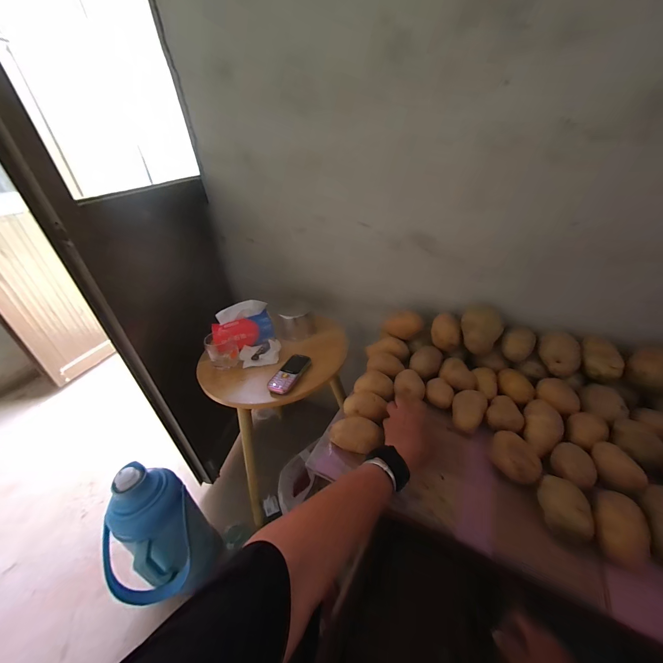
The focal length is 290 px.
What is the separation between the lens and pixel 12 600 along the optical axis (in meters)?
0.79

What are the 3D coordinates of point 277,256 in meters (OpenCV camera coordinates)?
(-0.175, -0.241, 0.931)

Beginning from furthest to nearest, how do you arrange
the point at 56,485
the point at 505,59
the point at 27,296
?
the point at 27,296 → the point at 56,485 → the point at 505,59

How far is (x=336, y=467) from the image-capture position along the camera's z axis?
0.51 m

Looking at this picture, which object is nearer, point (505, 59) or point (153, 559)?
point (505, 59)

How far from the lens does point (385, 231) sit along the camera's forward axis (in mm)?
727

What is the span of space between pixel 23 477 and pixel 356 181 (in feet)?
5.29

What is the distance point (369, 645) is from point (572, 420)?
63.8 cm

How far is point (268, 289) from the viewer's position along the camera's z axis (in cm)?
98.3

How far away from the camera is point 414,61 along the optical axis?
0.52m

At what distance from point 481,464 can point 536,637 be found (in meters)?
0.20

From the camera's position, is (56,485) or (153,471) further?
(56,485)

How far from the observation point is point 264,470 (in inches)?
45.15

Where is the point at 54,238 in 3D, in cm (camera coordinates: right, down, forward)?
(-51.3, -17.2, 53.8)

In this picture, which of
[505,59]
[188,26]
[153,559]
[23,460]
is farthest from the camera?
[23,460]

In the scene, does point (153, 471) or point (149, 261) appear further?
point (149, 261)

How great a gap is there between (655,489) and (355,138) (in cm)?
79.2

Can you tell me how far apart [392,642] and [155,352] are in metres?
0.90

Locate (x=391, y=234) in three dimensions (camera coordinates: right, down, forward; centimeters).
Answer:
(14.9, -24.2, 72.1)

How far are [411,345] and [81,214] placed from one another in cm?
73.8

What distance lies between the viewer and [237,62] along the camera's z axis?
2.228 feet

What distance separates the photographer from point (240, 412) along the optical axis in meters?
0.72

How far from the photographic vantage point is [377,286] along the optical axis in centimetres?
81.5
